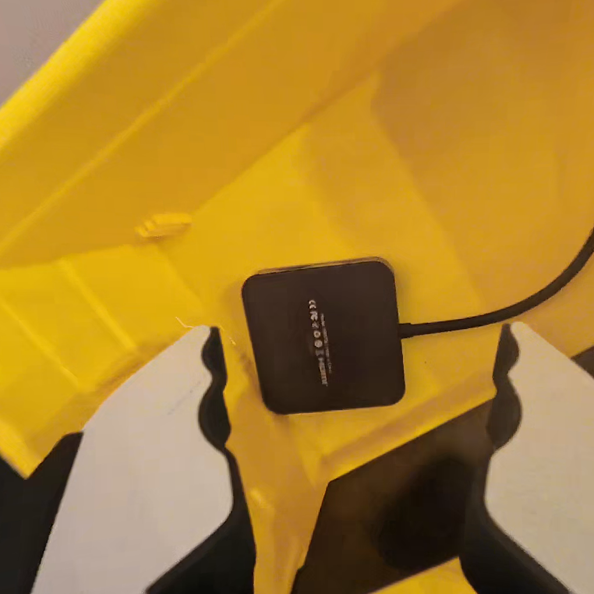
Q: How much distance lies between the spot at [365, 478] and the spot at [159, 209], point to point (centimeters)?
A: 13.2 cm
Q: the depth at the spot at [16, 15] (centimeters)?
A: Looks like 20.5 cm.
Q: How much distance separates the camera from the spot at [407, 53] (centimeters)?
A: The depth is 17.1 cm.
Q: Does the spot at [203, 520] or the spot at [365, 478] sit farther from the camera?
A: The spot at [365, 478] is deeper.
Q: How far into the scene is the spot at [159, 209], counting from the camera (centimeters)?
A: 17.8 cm.
